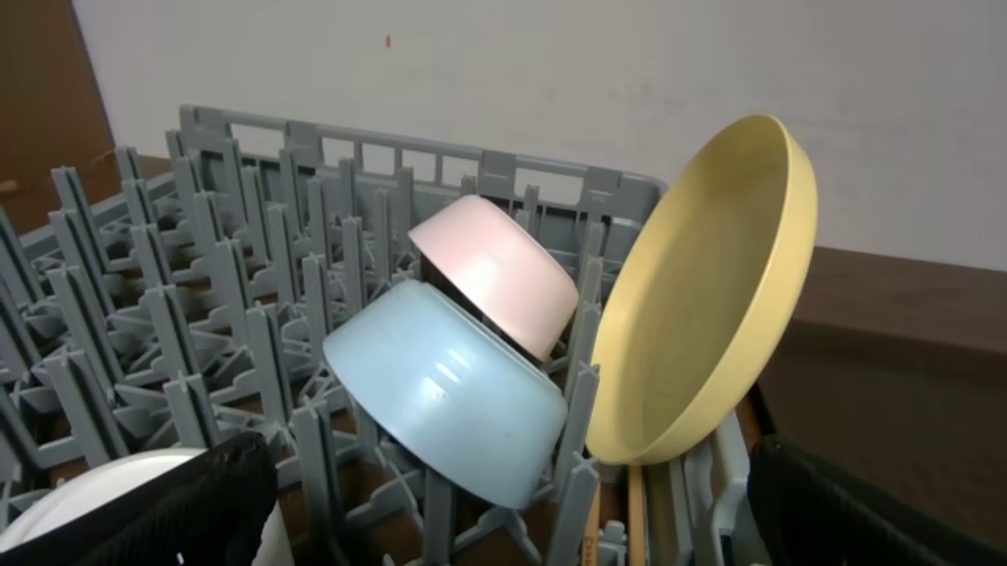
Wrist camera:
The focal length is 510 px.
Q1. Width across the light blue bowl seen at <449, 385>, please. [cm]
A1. 5.4 cm

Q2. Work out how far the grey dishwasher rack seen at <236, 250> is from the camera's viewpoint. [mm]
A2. I'd say 306 mm.

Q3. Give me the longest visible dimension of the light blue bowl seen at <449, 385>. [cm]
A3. It's about 10.1 cm long.

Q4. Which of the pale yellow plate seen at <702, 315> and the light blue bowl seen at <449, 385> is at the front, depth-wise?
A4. That would be the light blue bowl.

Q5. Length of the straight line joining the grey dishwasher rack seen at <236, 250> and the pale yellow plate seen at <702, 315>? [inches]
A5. Best guess: 10.8 in.

